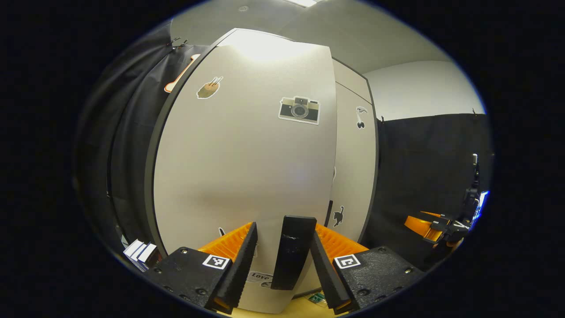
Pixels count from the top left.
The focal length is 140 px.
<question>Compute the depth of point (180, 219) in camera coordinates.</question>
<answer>0.120 m.</answer>
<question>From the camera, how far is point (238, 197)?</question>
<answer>0.137 m.</answer>
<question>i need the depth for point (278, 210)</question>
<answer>0.142 m.</answer>
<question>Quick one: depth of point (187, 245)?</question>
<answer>0.116 m.</answer>
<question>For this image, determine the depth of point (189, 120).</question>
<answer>0.136 m.</answer>
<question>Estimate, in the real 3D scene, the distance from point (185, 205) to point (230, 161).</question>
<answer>0.079 m.</answer>
